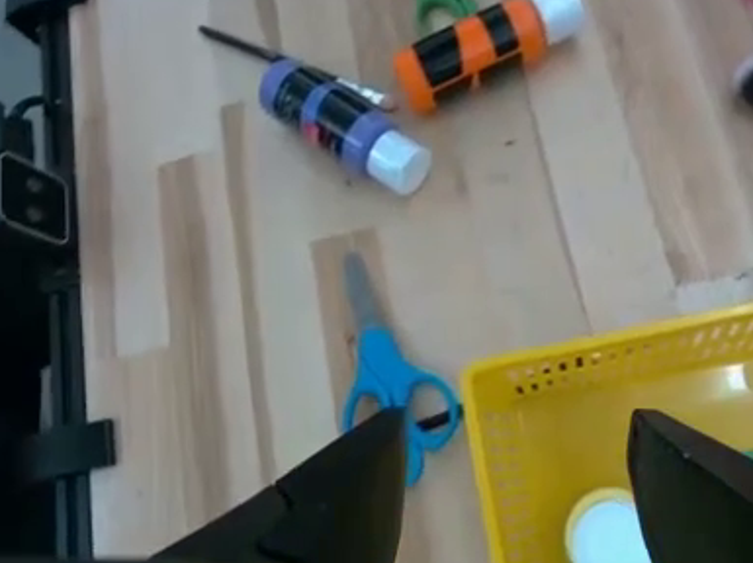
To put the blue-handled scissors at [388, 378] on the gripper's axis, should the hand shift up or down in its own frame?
down

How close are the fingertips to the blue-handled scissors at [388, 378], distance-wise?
207 millimeters

